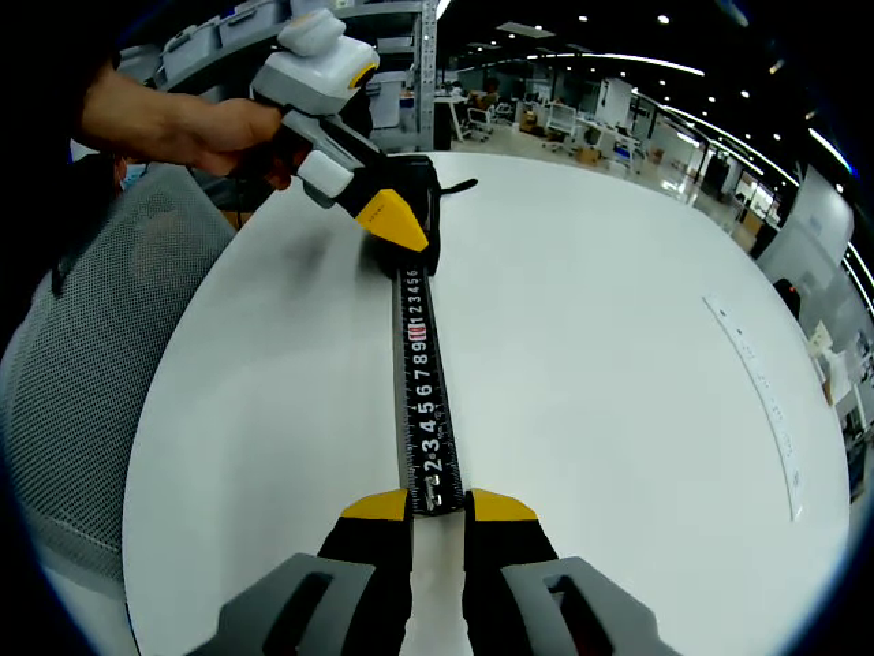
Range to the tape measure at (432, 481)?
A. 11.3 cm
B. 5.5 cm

A

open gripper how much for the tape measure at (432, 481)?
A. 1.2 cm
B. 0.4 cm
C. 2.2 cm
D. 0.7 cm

C

